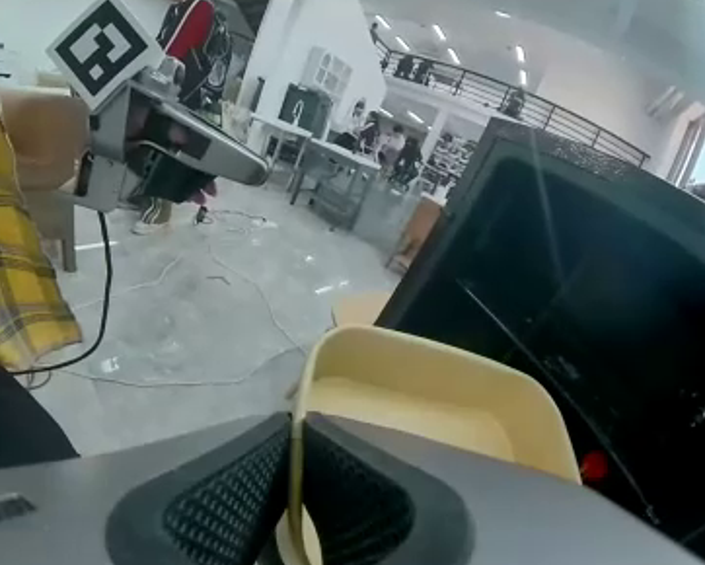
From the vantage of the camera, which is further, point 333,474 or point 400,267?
point 400,267

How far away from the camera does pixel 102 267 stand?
3.825ft

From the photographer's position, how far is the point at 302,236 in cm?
258.5

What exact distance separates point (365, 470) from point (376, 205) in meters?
3.270

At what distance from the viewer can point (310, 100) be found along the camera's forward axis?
3274 millimetres

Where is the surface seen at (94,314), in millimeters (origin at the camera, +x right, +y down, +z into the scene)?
(-1077, 144, 953)

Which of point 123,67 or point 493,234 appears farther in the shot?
point 493,234

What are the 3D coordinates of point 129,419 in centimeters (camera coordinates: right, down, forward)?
(-71.0, 46.1, 74.2)

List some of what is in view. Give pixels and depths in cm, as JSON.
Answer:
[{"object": "container", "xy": [446, 419], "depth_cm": 16.5}]

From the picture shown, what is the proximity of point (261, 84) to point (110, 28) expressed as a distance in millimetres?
4052

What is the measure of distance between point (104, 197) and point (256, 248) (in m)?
1.956

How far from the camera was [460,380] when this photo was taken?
0.167 m

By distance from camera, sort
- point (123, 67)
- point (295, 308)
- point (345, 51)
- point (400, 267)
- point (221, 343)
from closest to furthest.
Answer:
point (123, 67)
point (221, 343)
point (295, 308)
point (400, 267)
point (345, 51)

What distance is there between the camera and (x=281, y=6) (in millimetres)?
2925

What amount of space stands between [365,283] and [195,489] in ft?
7.577

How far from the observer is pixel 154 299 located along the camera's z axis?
3.997 feet

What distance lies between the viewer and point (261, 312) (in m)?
1.528

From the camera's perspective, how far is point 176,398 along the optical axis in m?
0.902
